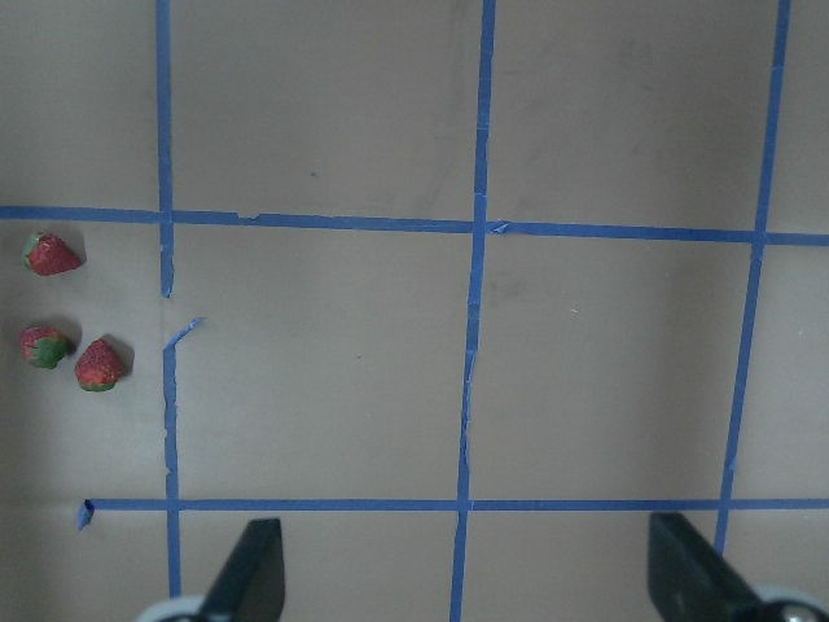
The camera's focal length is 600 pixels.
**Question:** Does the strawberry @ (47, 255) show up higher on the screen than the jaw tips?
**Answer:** Yes

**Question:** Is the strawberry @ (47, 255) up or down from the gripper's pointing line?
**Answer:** up

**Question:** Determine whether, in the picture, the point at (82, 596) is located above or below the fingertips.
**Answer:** Below

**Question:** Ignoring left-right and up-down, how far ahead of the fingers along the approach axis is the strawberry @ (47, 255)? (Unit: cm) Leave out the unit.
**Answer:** 27.8

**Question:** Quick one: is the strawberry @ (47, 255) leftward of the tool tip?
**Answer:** Yes

